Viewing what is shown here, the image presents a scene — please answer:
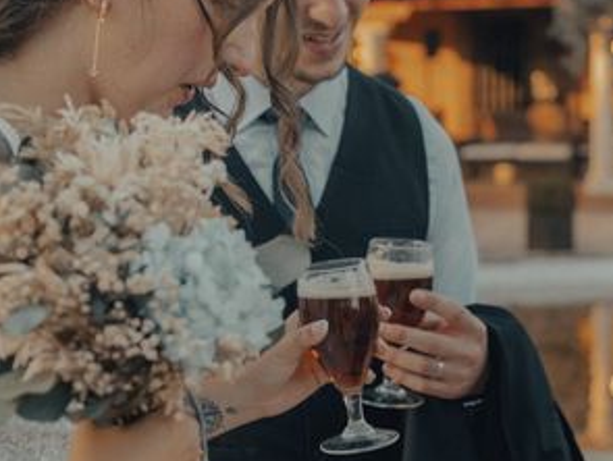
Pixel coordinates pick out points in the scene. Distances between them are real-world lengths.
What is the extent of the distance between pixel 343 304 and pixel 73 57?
1.86ft

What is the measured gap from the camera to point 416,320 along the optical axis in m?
2.27

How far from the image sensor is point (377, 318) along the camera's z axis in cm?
215

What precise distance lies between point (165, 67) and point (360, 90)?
0.79 meters

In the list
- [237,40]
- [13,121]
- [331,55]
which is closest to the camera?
[13,121]

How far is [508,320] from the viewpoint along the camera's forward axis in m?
2.37

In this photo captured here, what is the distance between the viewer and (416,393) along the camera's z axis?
2.30 metres

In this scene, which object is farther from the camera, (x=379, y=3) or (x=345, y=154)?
(x=379, y=3)

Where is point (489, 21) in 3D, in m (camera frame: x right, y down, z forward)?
(3.92, -4.48, 28.28)

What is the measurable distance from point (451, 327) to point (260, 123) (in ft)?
1.81

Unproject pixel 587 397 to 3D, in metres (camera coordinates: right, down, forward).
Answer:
(2.20, 1.31, 10.21)

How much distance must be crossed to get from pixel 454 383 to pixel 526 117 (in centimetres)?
2543

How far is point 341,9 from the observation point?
249 cm

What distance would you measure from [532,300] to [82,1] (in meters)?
13.6

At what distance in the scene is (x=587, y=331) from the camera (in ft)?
43.2

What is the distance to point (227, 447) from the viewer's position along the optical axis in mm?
2370

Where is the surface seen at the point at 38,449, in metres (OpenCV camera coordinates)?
(-0.37, 0.31, 1.87)

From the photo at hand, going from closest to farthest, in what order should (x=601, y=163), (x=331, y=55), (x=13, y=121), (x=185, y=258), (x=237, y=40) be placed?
(x=185, y=258) → (x=13, y=121) → (x=237, y=40) → (x=331, y=55) → (x=601, y=163)

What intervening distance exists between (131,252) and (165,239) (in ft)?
0.12

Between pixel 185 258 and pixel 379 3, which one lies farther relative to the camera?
pixel 379 3

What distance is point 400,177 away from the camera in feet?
8.29

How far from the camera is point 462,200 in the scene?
105 inches

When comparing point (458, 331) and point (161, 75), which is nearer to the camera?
point (161, 75)
